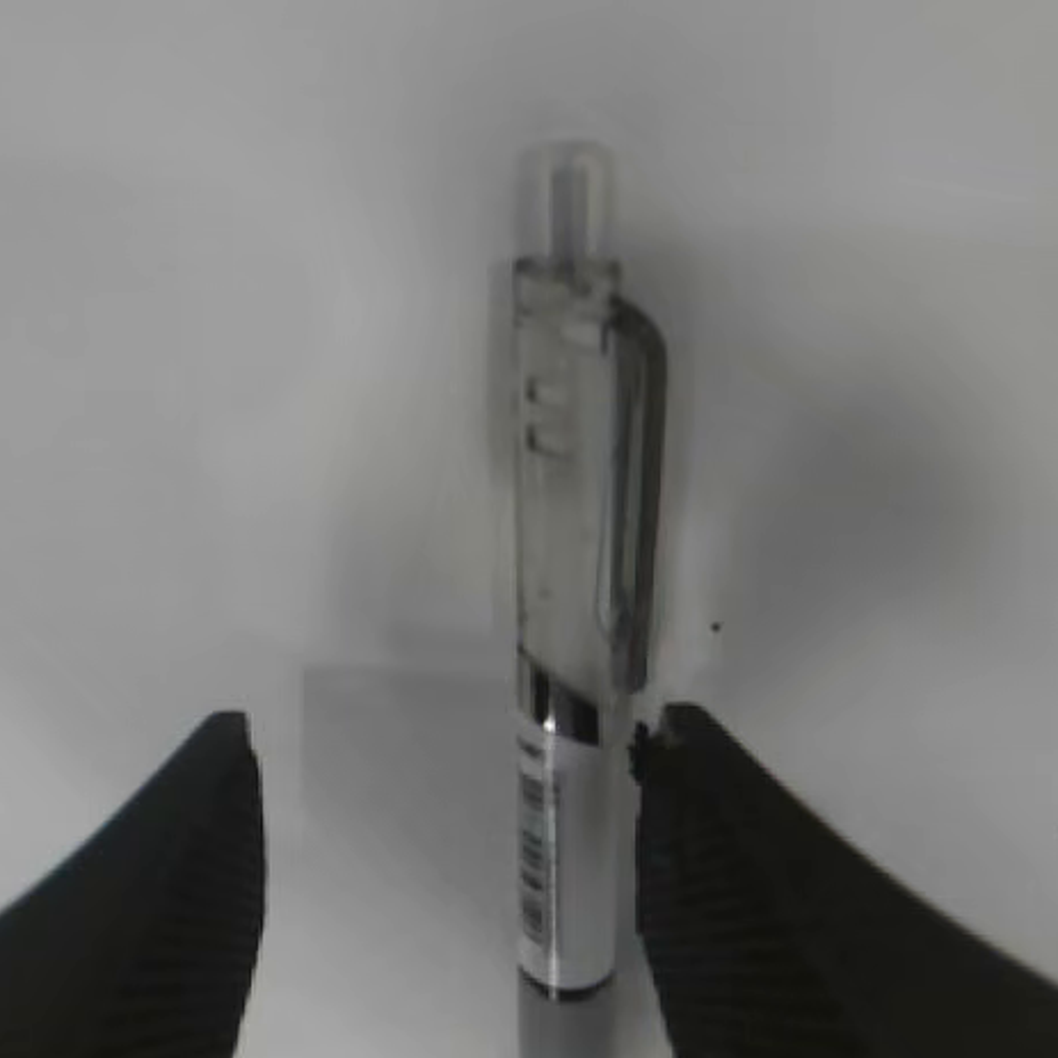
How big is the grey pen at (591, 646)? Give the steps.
Physical span ≈ 9.6 cm
Opposite edges: (589, 144), (594, 999)
Span in pixels = √((594 - 589)² + (999 - 144)²) = 855 px
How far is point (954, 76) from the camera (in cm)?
10.7
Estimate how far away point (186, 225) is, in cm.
12.0
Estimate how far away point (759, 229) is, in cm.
11.3
